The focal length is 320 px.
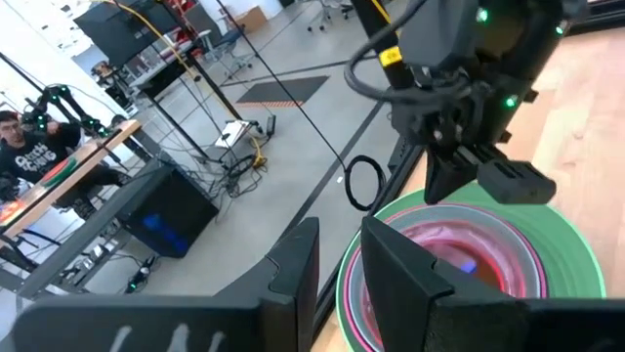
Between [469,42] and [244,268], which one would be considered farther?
[244,268]

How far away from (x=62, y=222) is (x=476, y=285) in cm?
337.3

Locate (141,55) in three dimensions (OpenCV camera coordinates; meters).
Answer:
(-1.365, -0.973, 2.460)

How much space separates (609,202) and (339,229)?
140.8 cm

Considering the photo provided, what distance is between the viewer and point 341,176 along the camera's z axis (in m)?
2.018

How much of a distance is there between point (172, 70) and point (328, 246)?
190.4cm

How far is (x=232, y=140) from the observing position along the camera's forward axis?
2.822m

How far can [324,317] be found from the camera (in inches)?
15.98

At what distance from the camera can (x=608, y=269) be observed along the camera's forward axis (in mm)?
298

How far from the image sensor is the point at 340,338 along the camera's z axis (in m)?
0.382

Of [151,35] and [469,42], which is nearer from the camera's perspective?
[469,42]

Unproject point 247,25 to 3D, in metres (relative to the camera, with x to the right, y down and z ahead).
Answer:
(-1.203, -2.735, 5.611)

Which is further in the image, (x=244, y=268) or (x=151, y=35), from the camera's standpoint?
(x=151, y=35)

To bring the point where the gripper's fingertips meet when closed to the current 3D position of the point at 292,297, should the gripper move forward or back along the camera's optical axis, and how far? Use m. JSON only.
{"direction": "back", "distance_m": 0.054}

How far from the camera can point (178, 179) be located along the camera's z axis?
2.202m

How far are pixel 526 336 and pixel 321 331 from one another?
1.325 feet

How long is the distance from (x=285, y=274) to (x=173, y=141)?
3717 mm

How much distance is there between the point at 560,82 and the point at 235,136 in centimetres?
259.6

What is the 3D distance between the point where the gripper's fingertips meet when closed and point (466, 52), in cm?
17.5

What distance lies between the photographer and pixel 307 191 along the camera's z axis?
6.837 ft

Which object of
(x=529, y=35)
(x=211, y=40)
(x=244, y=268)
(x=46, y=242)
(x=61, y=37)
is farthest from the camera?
(x=211, y=40)

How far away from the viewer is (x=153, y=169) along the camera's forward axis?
88.04 inches

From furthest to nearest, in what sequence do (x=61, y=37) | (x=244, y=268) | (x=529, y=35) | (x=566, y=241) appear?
(x=61, y=37), (x=244, y=268), (x=566, y=241), (x=529, y=35)

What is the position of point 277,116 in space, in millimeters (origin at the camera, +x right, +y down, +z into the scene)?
(-367, -616, 3121)

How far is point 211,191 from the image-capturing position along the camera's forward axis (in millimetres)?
2596

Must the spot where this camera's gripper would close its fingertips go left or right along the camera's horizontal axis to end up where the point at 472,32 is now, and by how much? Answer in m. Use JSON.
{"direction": "right", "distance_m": 0.094}

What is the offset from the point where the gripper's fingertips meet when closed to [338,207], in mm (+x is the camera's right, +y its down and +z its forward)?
(125, 145, 1727)
